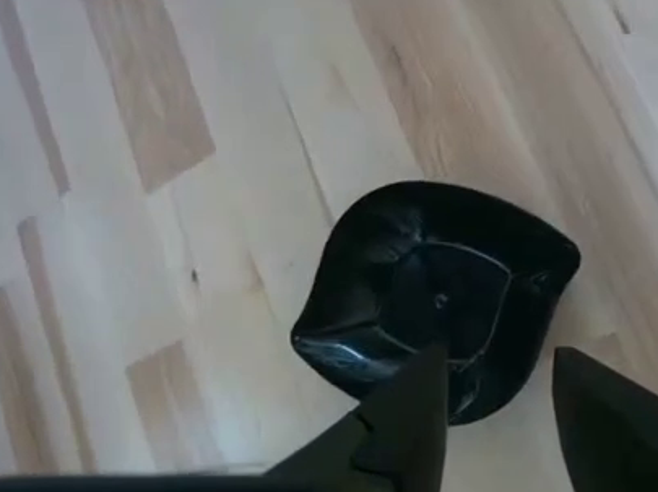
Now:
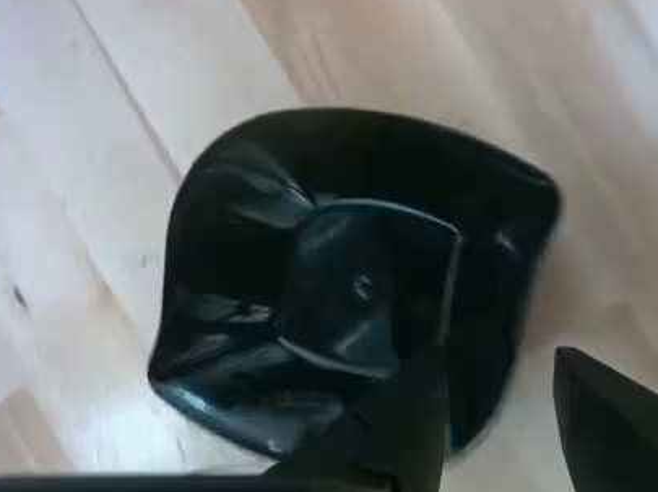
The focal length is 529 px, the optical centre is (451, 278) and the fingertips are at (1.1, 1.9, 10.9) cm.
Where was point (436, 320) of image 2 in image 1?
[488, 323]
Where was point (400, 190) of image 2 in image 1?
[477, 241]
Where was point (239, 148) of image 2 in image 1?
[385, 202]
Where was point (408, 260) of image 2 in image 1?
[474, 287]
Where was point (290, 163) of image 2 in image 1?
[414, 214]
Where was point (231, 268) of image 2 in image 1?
[363, 274]
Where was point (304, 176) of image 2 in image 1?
[422, 224]
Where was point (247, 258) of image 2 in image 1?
[375, 270]
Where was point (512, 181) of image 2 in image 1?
[550, 243]
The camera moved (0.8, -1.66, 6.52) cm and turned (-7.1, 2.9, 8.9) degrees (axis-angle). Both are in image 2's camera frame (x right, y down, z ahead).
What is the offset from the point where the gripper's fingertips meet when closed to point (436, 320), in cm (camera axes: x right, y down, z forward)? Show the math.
Same point in image 1: (488, 323)
Lens distortion: small
Without the rotation = (488, 323) rotated by (7.1, -2.9, -8.9) degrees = (463, 253)
Parallax in y = 253 − 320 = -67 px
Pixels from centre = 253 − 278 = -25 px
Depth = (focal length × move down − pixels from centre × move ahead) ÷ parallax = (529 × (-1.66) − (-25) × 6.52) ÷ (-67) = (-878.14 − (-163)) ÷ (-67) = -715.14 ÷ (-67) = 10.7 cm
Right of the camera = (x − centre x) × depth ÷ focal length = (436 − 451) × 10.7 ÷ 529 = -0.3 cm
Down from the camera = (y − centre y) × depth ÷ focal length = (320 − 278) × 10.7 ÷ 529 = 0.8 cm
From the fingertips = (right, down, depth) − fingertips = (-0.3, 0.8, 10.7) − (1.1, 1.9, 10.9) = (-1.4, -1.1, -0.2) cm
Is that point where the fingertips would close? yes
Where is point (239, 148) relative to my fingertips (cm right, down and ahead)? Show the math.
Same point in image 1: (385, 202)
Lens distortion: small
Without the rotation = (385, 202) rotated by (7.1, -2.9, -8.9) degrees = (339, 147)
Parallax in x = 339 − 239 = 100 px
Pixels from centre = 339 − 451 = -112 px
Depth = (focal length × move right − pixels from centre × move ahead) ÷ parallax = (529 × 0.8 − (-112) × 6.52) ÷ 100 = (423.2 − (-730.24)) ÷ 100 = 1153.44 ÷ 100 = 11.5 cm
Right of the camera = (x − centre x) × depth ÷ focal length = (239 − 451) × 11.5 ÷ 529 = -4.6 cm
Down from the camera = (y − centre y) × depth ÷ focal length = (148 − 278) × 11.5 ÷ 529 = -2.8 cm
From the fingertips = (right, down, depth) − fingertips = (-4.6, -2.8, 11.5) − (1.1, 1.9, 10.9) = (-5.7, -4.7, 0.6) cm
Is that point where the fingertips would close? no
